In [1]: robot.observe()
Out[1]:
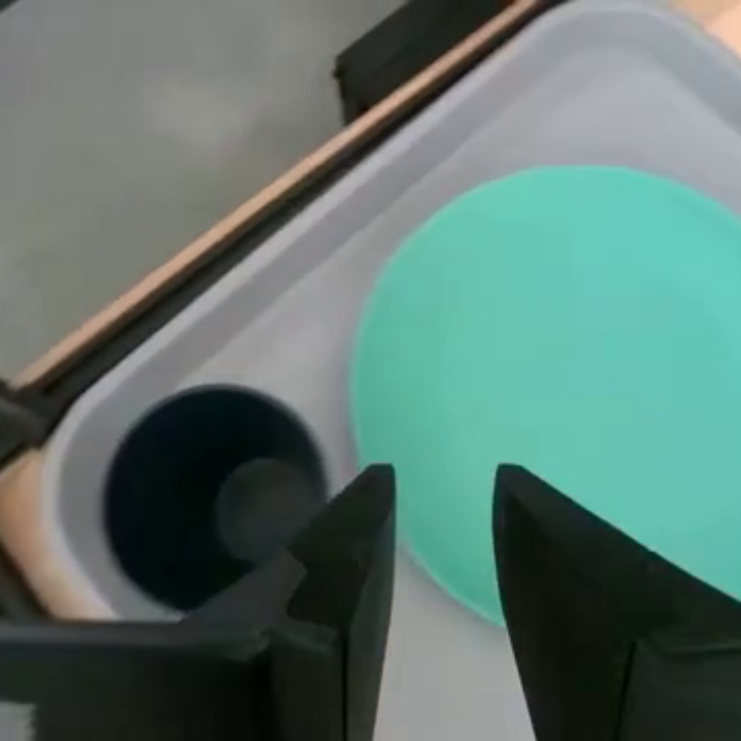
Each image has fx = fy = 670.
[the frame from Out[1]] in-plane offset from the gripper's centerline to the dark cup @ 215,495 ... Left by 4 in, down by 5 in
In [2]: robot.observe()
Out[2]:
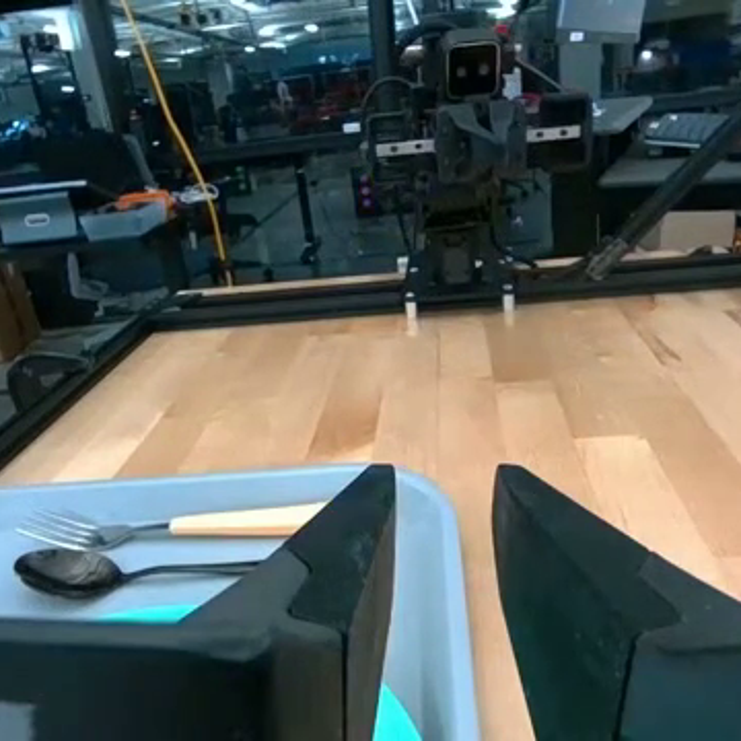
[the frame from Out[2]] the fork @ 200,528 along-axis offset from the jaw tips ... 10 in
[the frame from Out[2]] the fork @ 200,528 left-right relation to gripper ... Left
